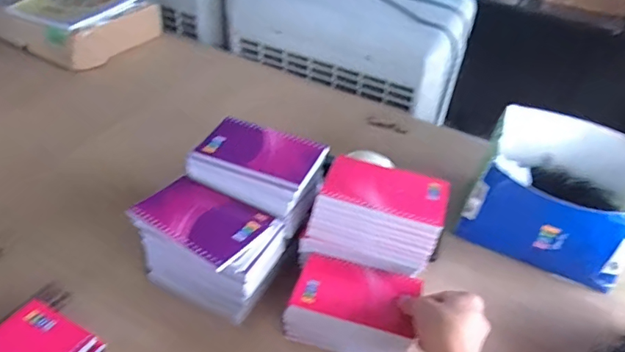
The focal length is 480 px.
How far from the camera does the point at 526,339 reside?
601mm

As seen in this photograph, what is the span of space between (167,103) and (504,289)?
0.641 metres

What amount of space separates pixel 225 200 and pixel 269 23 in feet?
2.245

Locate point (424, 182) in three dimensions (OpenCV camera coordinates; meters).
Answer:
(0.126, 0.008, 0.537)

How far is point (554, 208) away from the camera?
57.6 cm

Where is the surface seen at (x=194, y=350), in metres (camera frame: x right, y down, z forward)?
(-0.126, 0.188, 0.512)

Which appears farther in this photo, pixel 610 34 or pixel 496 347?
pixel 610 34

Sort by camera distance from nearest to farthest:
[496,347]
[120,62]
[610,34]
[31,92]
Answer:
1. [496,347]
2. [31,92]
3. [120,62]
4. [610,34]

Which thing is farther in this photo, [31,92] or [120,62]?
[120,62]

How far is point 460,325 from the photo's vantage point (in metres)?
0.405

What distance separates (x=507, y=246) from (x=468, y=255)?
5.6 cm

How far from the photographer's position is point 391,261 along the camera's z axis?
1.664ft

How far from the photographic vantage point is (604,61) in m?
2.262

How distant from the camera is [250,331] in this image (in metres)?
0.545

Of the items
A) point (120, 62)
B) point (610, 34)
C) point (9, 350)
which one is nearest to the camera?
point (9, 350)

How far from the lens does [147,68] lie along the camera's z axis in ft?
3.391

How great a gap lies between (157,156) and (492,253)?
2.047ft

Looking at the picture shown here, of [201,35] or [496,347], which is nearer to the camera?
[496,347]

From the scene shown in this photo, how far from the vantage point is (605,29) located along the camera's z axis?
7.078 feet

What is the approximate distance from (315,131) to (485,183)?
0.416 m

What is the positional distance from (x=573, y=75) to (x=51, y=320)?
2530 mm

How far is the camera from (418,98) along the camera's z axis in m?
1.015

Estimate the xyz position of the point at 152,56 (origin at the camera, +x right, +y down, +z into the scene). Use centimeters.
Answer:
(-34.4, -25.6, 107.9)
